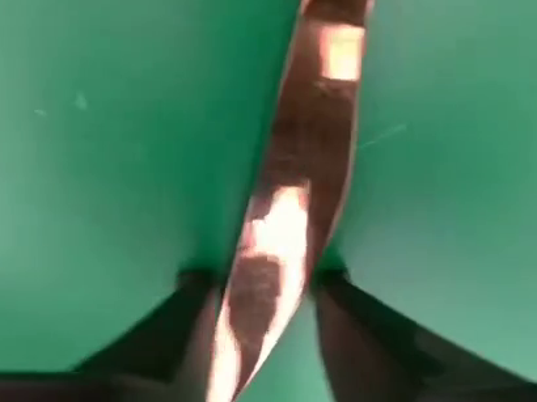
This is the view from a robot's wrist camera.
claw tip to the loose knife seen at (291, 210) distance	0.025 m
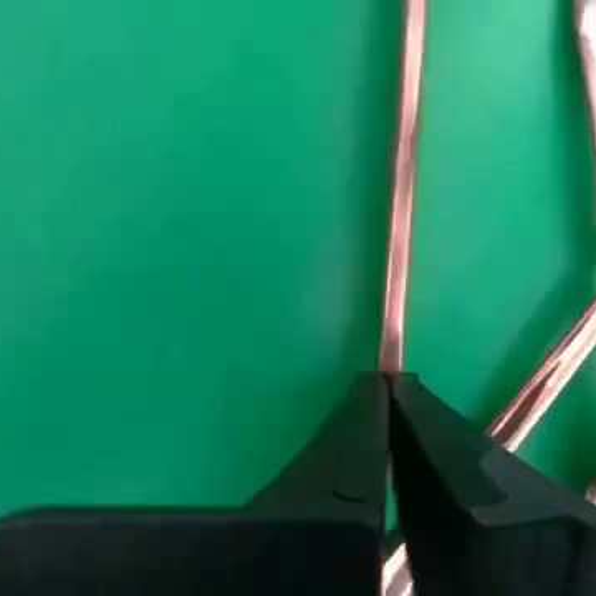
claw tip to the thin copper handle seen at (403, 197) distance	0.041 m
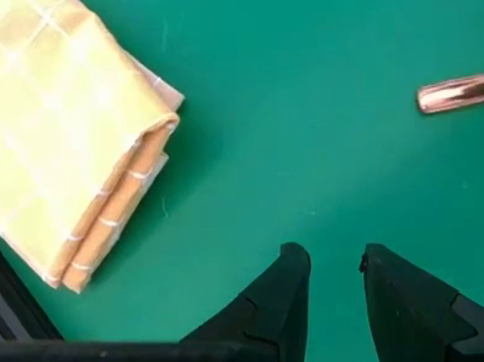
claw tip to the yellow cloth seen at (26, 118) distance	0.197 m
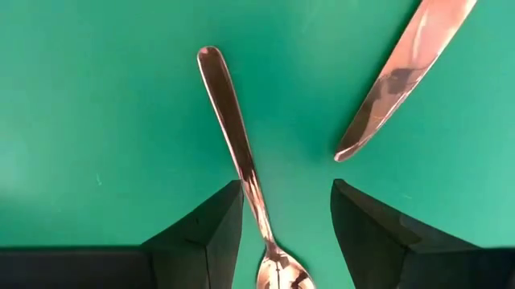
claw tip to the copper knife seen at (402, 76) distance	0.069 m
